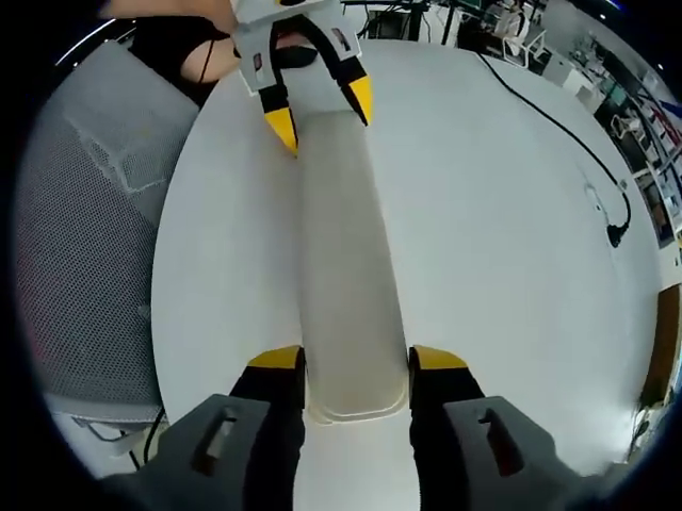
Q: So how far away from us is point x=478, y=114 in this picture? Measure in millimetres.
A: 232 millimetres
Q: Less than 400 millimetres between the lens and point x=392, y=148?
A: Yep
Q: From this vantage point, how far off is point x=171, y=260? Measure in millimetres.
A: 164 millimetres
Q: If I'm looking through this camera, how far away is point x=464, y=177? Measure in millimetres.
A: 190 millimetres
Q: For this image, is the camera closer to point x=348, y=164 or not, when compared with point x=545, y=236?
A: Yep
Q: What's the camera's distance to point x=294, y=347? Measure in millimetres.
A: 103 millimetres
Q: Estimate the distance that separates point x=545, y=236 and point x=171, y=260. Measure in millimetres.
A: 371 millimetres
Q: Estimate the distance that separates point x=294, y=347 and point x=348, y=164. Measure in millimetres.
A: 118 millimetres
